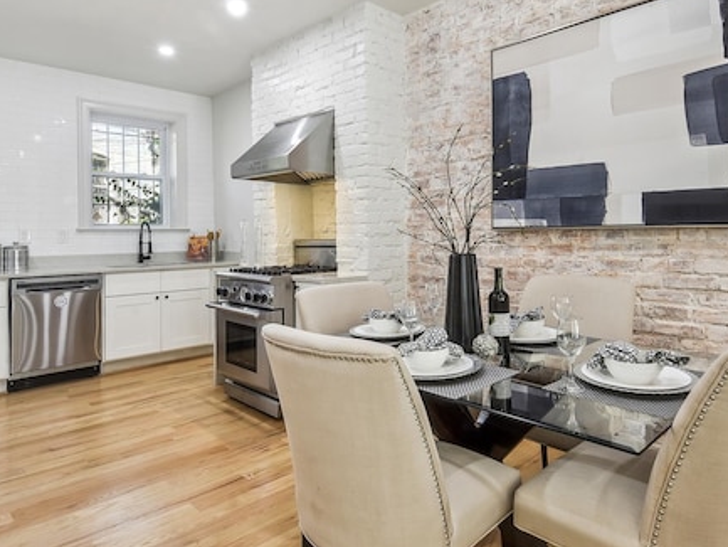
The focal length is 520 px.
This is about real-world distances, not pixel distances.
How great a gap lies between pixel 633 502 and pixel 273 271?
9.69 feet

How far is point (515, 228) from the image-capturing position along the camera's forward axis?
9.64ft

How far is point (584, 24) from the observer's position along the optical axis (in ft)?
8.43

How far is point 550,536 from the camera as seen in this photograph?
122 centimetres

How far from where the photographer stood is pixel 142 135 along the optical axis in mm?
5528

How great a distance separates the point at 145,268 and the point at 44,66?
1.91 m

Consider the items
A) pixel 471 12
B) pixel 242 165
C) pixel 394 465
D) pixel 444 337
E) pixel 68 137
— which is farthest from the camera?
pixel 68 137

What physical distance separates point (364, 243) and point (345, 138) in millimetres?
750

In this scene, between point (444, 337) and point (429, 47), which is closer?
point (444, 337)

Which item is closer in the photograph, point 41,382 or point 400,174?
point 400,174

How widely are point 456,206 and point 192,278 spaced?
2848 mm

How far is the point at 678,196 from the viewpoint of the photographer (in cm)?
222

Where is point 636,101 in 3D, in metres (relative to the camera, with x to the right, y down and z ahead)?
(1.28, -0.81, 2.36)

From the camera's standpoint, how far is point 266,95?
14.4 ft

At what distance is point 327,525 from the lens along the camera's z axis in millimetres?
1258

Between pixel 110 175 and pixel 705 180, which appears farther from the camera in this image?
pixel 110 175

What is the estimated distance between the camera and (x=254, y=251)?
453cm

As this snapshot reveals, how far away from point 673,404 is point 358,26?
3141 mm

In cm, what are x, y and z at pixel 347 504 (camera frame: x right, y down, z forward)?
(-4, 53, 119)

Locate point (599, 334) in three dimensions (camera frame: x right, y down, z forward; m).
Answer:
(1.01, 0.26, 2.14)

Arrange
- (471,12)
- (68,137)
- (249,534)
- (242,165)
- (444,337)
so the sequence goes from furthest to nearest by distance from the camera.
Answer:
(68,137), (242,165), (471,12), (249,534), (444,337)

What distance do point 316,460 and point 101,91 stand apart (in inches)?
196

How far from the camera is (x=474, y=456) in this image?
1.51m
